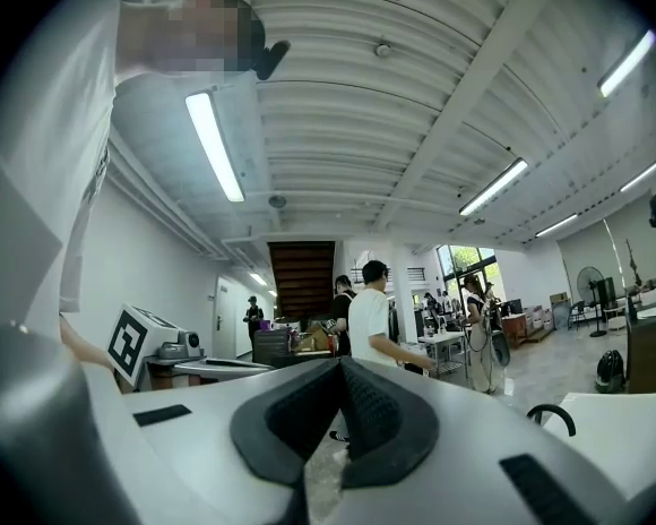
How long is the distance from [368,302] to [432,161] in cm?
161.6

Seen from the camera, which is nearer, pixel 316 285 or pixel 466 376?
pixel 466 376

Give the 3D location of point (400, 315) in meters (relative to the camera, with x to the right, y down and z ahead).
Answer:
(1.187, 0.857, 2.559)

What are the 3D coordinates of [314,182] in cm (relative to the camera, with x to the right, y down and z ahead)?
(-17.2, -100.9, 207.0)

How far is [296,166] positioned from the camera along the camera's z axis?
5.944 ft

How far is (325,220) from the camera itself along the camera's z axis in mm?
2874

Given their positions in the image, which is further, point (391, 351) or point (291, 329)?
point (291, 329)

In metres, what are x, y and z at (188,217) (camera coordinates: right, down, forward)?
(-1.848, -0.605, 1.915)

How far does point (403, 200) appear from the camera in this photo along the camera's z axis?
2.043 m

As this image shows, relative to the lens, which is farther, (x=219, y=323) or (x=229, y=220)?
(x=219, y=323)

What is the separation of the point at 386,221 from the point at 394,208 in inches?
14.03

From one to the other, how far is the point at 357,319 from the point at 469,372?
9.494 feet

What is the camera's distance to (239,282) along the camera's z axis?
4.633m

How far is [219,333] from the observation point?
10.894ft

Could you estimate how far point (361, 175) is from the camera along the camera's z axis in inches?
77.84

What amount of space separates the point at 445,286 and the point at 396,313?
5.615m

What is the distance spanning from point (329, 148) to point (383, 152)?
0.586 m

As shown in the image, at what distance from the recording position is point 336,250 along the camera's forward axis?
3441mm

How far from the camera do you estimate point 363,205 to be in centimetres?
253.4

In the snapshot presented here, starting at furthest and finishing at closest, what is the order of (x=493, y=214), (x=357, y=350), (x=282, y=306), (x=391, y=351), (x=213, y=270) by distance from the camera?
1. (x=282, y=306)
2. (x=213, y=270)
3. (x=493, y=214)
4. (x=357, y=350)
5. (x=391, y=351)

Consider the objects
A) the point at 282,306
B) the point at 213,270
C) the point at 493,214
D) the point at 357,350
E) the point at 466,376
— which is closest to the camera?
the point at 357,350

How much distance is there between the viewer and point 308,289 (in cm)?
395.4

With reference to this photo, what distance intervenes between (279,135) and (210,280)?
3110mm
